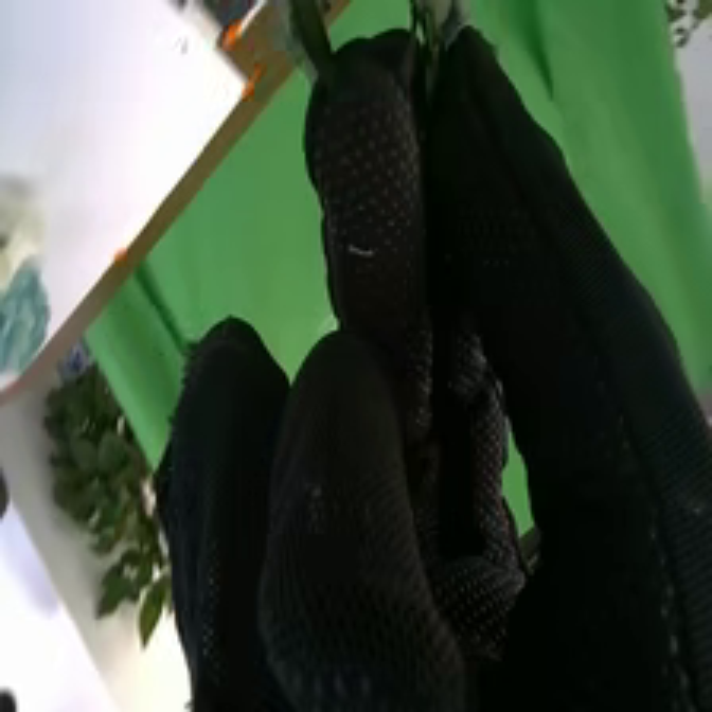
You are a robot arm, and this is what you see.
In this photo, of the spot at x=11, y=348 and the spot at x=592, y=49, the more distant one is the spot at x=592, y=49.
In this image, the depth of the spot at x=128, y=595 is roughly 2.6 metres.
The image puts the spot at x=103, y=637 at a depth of 2.4 metres.
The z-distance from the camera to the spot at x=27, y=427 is 2.3 metres.
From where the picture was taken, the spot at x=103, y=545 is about 2.5 metres away.
